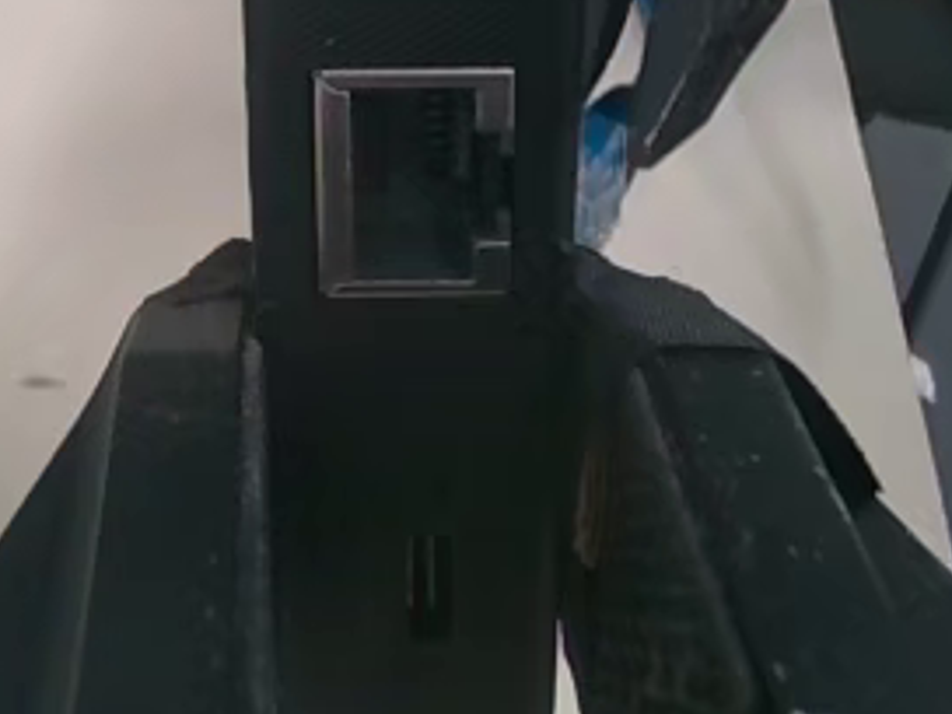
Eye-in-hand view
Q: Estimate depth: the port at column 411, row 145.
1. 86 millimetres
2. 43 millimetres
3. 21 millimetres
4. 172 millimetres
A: 1.
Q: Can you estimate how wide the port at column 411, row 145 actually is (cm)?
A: 1.2 centimetres.
